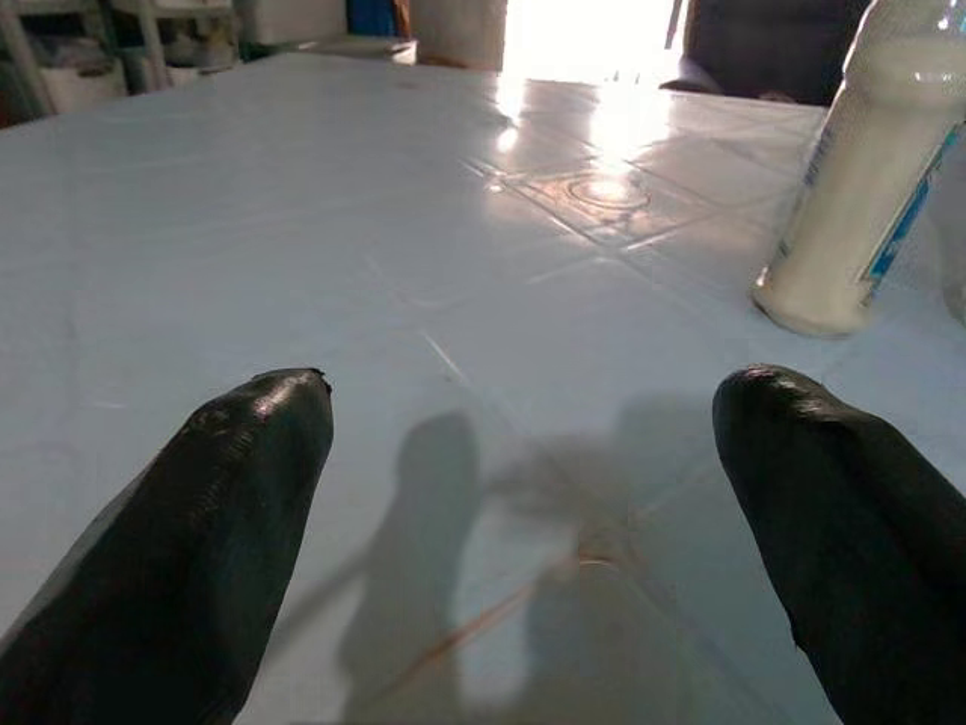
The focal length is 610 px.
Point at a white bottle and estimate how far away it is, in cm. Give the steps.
Pixel: (859, 183)
Endpoints: (816, 140), (928, 185)
Span in the image = sqrt((928 - 816)**2 + (185 - 140)**2) = 121 px
Real span ~ 4.1 cm
Distance = focal length * real span / span in the image = 610 * 4.1 / 121 = 20.7 cm
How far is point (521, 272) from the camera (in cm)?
27.7
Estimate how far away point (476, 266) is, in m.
0.278
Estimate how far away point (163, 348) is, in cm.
20.6
